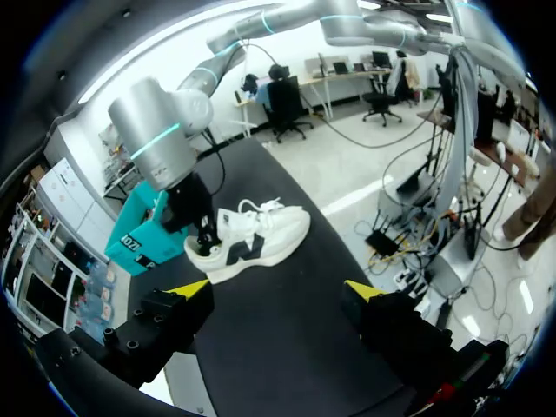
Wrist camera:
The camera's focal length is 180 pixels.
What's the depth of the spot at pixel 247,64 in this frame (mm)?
The camera is 2323mm from the spot at pixel 247,64.

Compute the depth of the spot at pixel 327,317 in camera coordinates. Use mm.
286mm from the camera.

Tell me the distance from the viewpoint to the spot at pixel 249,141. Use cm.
About 97.0cm.

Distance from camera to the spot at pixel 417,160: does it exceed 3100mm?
No.

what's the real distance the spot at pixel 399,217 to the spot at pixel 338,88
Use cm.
Straight line: 349.8cm.

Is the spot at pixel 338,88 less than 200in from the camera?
Yes.

